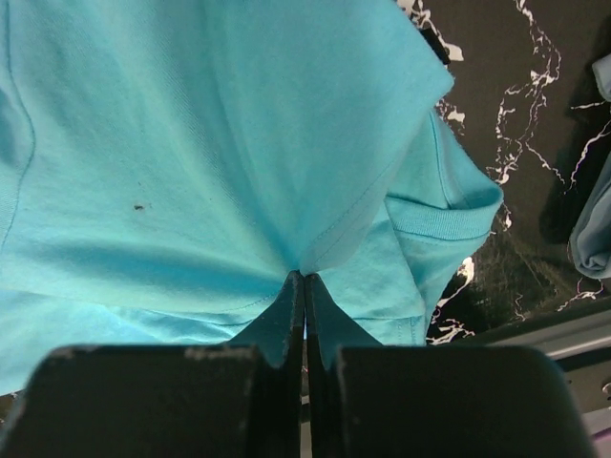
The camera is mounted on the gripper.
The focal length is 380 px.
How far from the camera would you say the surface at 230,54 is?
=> The surface at 230,54 sits about 13.3 cm away.
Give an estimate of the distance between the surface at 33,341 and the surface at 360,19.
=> About 21.4 cm apart.
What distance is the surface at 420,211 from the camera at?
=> Maybe 16.8 cm.
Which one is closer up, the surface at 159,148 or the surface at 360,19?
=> The surface at 360,19.
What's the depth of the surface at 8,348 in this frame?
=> The camera is 19.0 cm from the surface at 8,348.
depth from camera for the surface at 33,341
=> About 19.1 cm from the camera.
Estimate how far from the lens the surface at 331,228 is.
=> It's 15.4 cm away.
